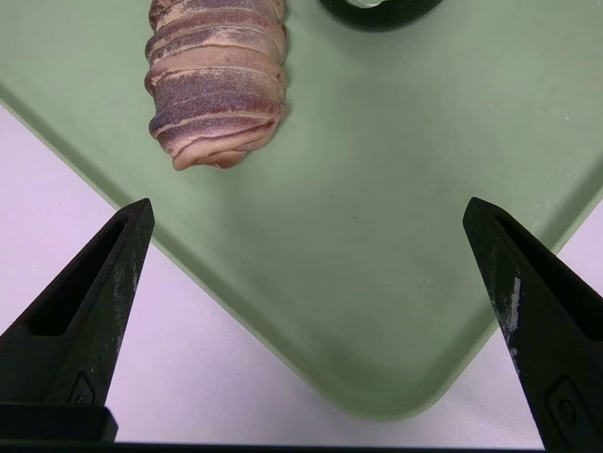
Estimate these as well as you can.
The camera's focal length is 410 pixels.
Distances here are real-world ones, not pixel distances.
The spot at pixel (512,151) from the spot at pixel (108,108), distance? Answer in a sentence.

They're about 21.5 cm apart.

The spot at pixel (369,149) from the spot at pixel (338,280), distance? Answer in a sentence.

They're about 6.6 cm apart.

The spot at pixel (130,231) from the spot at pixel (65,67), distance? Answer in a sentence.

They're about 20.3 cm apart.

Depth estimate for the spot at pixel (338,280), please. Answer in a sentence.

I'd say 19.6 cm.

